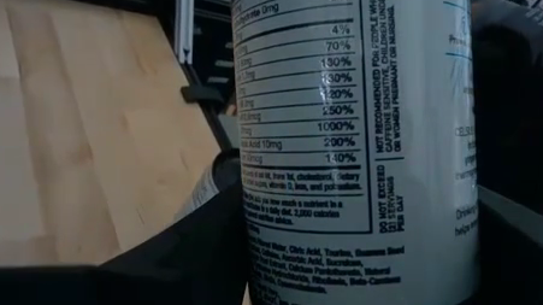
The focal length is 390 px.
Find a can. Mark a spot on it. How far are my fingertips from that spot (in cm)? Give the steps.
Where the fingertips would meet: at (366, 203), depth ≈ 11.0 cm
Can: at (353, 45), depth ≈ 7.1 cm
Ahead = object depth - fingertip depth = 7.1 - 11.0 = -3.9 cm
Right of the fingertips ≈ -0.6 cm
Down from the fingertips ≈ -3.6 cm
Straight-line distance = √(ahead² + right² + down²) = √((-3.9)² + (-0.6)² + (-3.6)²) = 5.3 cm
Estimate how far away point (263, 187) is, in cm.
8.0
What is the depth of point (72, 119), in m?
0.412
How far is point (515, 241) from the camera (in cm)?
7.9
